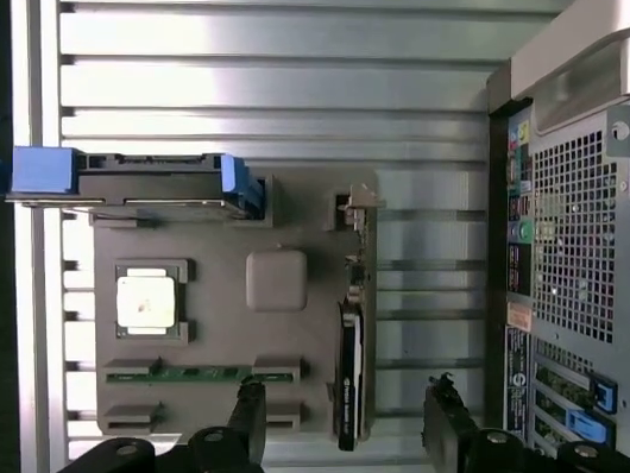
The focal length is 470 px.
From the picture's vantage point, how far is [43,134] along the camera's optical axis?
1.215 ft

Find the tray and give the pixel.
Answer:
[220, 321]

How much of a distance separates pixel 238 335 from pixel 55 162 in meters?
0.198

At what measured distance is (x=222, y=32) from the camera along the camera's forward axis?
372 millimetres

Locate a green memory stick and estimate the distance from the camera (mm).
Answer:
(189, 373), 347 mm

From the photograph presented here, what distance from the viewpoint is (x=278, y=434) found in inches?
13.43

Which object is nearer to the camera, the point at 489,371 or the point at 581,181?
the point at 581,181

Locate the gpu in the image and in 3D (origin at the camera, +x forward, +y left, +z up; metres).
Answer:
(350, 373), at (0.290, -0.022, -0.086)

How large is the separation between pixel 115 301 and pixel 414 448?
0.867 ft

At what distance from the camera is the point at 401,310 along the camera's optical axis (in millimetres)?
373

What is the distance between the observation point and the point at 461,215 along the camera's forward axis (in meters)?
0.373

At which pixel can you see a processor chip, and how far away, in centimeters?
[145,300], 34.8 centimeters

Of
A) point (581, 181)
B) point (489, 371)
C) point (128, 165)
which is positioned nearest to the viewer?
point (128, 165)

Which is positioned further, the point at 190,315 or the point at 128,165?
the point at 190,315

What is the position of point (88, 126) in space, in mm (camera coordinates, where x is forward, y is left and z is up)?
(371, 177, 86)

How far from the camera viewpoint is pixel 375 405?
1.183ft

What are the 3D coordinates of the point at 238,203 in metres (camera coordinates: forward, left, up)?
(0.237, 0.038, 0.016)

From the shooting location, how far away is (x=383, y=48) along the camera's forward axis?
372 mm

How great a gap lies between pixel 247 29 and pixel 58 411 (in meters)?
0.338

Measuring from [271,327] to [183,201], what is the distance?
0.575 feet

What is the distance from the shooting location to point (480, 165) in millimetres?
372
